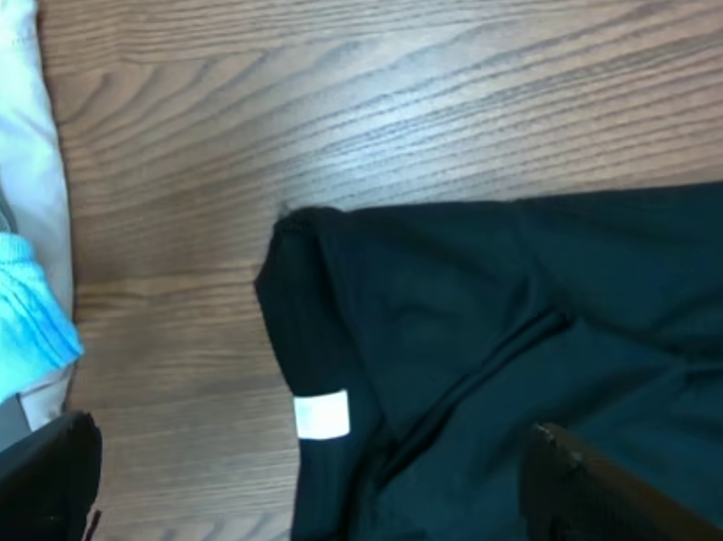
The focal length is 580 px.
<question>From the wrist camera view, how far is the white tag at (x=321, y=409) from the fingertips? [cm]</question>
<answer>25.4 cm</answer>
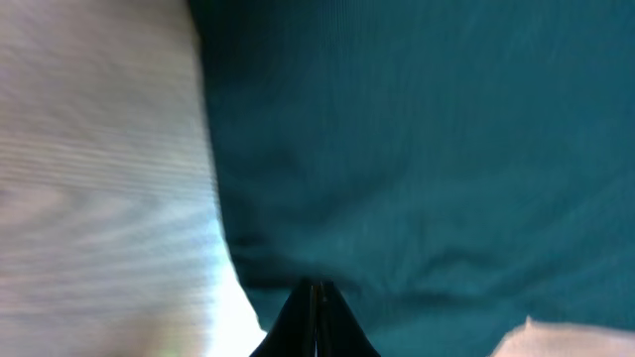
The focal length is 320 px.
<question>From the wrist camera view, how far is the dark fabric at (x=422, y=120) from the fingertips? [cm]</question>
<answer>9.4 cm</answer>
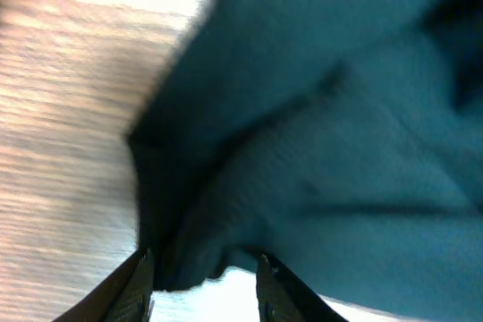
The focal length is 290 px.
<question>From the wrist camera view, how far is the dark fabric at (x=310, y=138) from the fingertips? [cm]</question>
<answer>6.2 cm</answer>
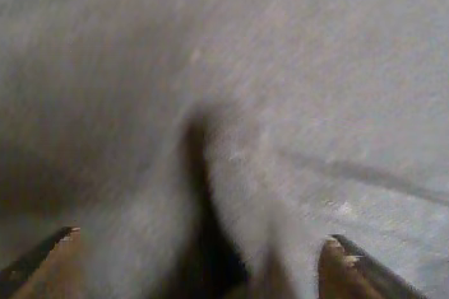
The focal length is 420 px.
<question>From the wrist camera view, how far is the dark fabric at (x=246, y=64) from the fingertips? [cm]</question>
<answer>7.5 cm</answer>
